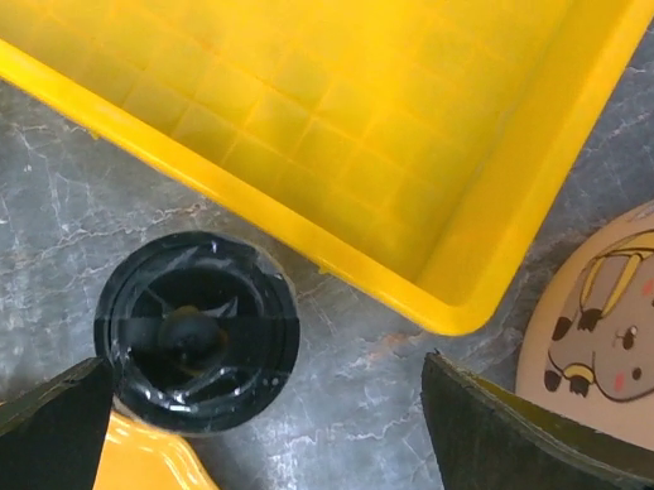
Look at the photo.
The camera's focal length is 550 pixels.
The answer for where the black-lidded jar is vertically in the image relative to the yellow tray at (374, 120) is down.
Side of the gripper the yellow tray at (374, 120) is on (as seen in the image): right
As viewed by the camera, the gripper fingers sit, relative to the black-lidded jar, on the right.
Pushing the black-lidded jar to the yellow tray at (374, 120) moves it, in depth from the camera, farther
